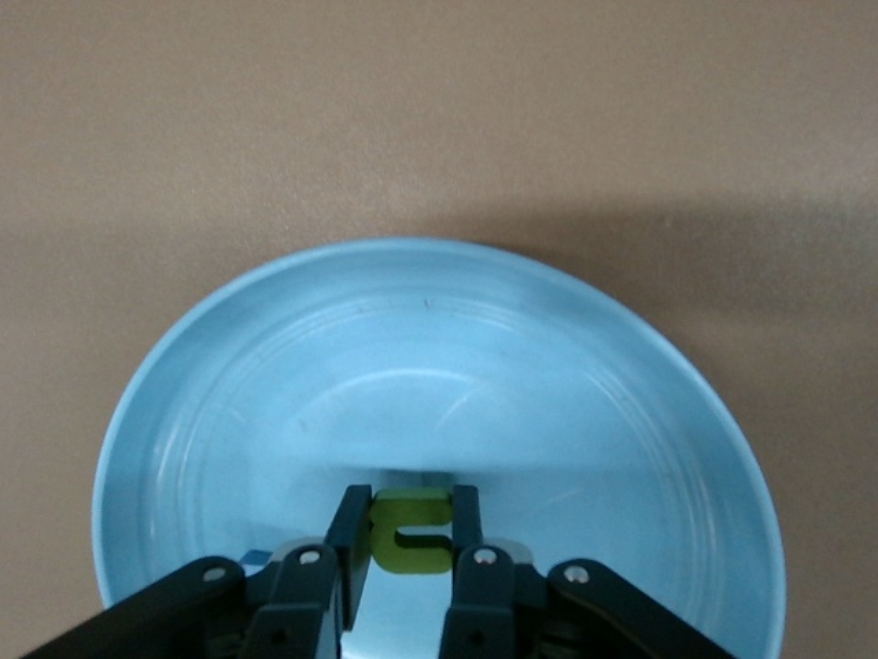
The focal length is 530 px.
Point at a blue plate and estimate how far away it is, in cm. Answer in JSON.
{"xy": [401, 360], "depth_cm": 16.1}
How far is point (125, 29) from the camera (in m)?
0.161
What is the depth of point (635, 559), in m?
0.162
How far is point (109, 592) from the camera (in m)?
0.166
